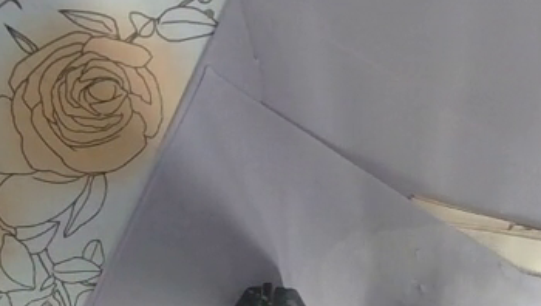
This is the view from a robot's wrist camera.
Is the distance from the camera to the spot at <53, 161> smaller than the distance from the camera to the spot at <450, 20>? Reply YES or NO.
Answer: YES
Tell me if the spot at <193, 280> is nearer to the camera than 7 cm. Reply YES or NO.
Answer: NO
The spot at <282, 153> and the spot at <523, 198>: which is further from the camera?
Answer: spot at <523, 198>
